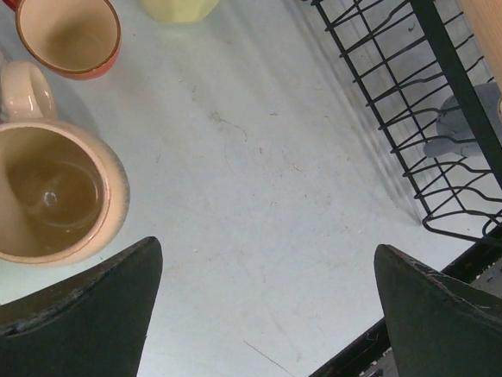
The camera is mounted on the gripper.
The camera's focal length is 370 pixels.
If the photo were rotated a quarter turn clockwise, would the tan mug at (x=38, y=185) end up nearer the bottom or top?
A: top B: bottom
A
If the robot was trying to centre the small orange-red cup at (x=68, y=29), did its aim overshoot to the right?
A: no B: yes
B
